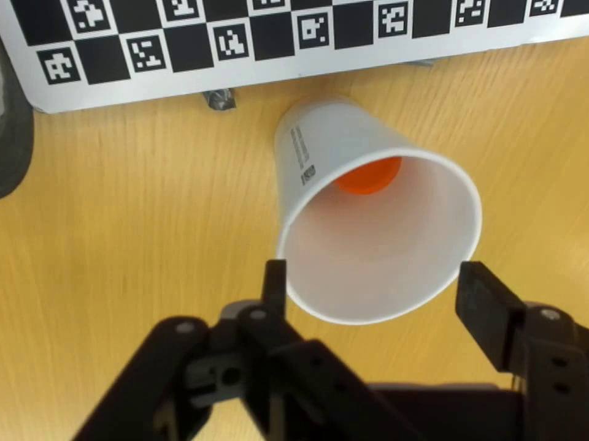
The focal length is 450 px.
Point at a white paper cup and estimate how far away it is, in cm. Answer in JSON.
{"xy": [376, 247], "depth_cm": 23.4}
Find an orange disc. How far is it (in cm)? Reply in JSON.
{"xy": [370, 178], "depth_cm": 25.7}
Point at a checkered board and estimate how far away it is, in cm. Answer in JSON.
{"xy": [103, 52], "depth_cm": 20.7}
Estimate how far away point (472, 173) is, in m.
0.308
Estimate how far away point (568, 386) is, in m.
0.087
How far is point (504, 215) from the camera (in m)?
0.336
